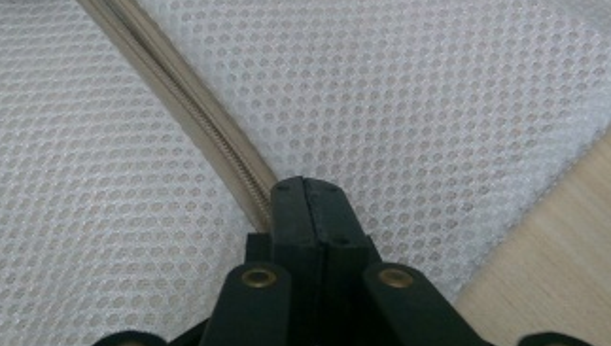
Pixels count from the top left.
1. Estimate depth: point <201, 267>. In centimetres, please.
About 9.2 centimetres
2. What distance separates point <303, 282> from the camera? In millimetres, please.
About 74 millimetres
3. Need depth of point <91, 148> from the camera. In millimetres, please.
About 116 millimetres
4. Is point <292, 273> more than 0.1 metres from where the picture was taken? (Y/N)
N
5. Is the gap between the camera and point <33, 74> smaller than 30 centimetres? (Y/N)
Y
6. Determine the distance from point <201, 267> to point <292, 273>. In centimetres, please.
About 2.8 centimetres
